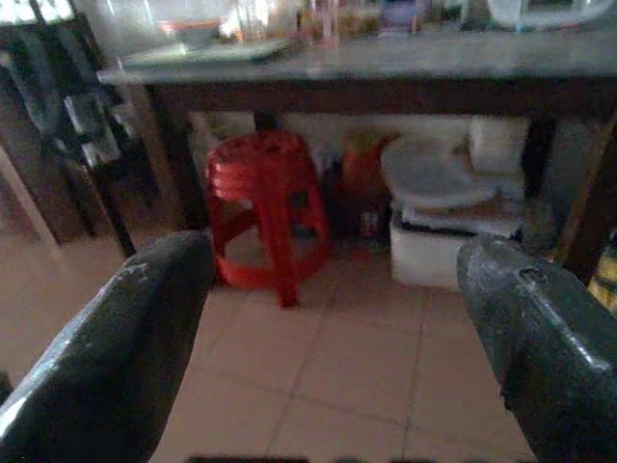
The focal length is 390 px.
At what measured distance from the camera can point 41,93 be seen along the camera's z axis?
4.187 feet

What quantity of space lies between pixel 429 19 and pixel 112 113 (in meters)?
1.063

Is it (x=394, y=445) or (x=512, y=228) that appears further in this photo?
(x=512, y=228)

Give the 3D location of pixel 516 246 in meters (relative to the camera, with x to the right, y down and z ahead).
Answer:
(0.047, 0.004, 0.090)

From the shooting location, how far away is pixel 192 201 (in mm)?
1126

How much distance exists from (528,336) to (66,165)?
1468 mm

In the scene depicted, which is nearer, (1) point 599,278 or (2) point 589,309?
(2) point 589,309

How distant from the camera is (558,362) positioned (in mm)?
63

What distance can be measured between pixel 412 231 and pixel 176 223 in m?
0.674

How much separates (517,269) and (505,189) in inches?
47.12

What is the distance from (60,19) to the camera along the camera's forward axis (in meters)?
1.323

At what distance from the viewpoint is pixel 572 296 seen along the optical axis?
2.70 inches

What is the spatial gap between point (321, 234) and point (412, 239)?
294 millimetres

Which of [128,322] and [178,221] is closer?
[128,322]

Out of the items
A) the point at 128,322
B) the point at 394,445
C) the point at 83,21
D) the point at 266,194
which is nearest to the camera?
the point at 128,322

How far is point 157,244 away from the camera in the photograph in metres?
0.086

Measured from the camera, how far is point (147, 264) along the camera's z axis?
7.5 cm

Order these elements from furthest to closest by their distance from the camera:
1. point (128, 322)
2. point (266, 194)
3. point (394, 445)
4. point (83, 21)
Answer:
point (83, 21)
point (266, 194)
point (394, 445)
point (128, 322)

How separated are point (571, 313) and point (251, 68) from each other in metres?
0.835

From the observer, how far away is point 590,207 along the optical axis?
750 millimetres

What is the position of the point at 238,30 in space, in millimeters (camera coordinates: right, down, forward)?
(-185, -494, 972)

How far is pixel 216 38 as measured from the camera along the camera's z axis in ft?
3.203

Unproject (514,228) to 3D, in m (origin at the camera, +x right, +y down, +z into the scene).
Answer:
(0.528, -0.005, 1.032)
